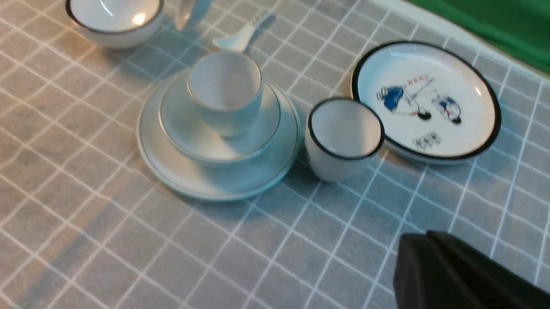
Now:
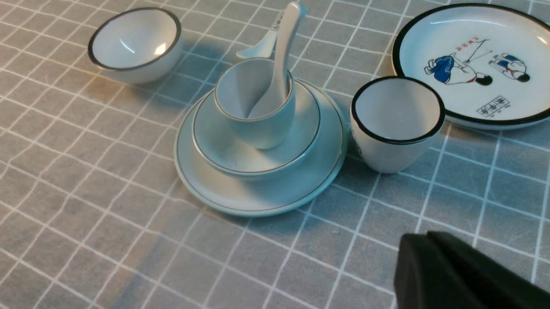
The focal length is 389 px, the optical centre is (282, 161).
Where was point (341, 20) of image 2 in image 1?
[314, 31]
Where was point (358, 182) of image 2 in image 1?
[302, 185]
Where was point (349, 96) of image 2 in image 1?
[308, 105]
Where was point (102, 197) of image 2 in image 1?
[58, 154]
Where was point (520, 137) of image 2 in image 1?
[443, 172]
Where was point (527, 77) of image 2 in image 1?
[459, 120]
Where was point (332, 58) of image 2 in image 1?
[300, 65]
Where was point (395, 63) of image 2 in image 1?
[353, 83]
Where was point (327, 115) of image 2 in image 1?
[286, 118]
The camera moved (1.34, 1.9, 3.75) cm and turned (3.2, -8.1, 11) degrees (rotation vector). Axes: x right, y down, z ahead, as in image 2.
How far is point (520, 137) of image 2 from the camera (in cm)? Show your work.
In image 1: (443, 172)
Lens distortion: small
Without the rotation = (443, 172) rotated by (-3.2, 8.1, -11) degrees = (513, 156)
Shift in y = 156 - 137 = 19 px
Pixels from centre = 156 - 161 = -5 px
Depth = (focal length × move down - pixels from centre × move ahead) / shift = (389 × 1.9 - (-5) × 3.75) / 19 = (739.1 - (-18.75)) / 19 = 757.85 / 19 = 39.9 cm
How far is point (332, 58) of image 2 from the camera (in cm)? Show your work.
In image 1: (300, 65)
Lens distortion: small
Without the rotation = (300, 65) rotated by (-3.2, 8.1, -11) degrees = (338, 80)
Shift in y = 80 - 58 = 22 px
Pixels from centre = 80 - 161 = -81 px
Depth = (focal length × move down - pixels from centre × move ahead) / shift = (389 × 1.9 - (-81) × 3.75) / 22 = (739.1 - (-303.75)) / 22 = 1042.85 / 22 = 47.4 cm
